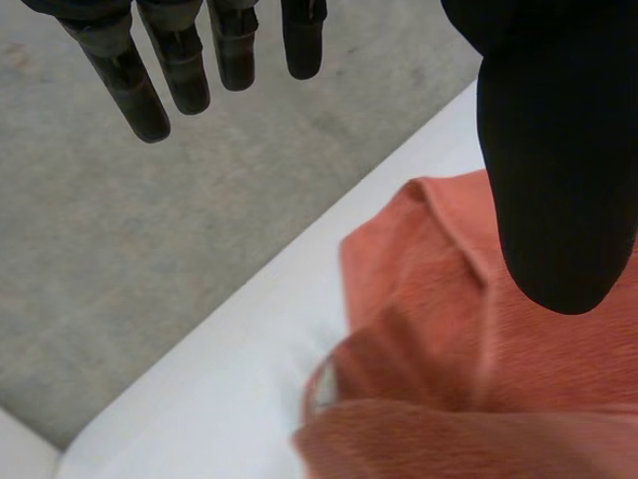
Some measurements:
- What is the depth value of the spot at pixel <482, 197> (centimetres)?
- Approximately 37.9 cm
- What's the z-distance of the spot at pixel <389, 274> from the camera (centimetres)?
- Approximately 37.4 cm
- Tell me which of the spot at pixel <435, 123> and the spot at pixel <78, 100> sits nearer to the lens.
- The spot at pixel <78, 100>
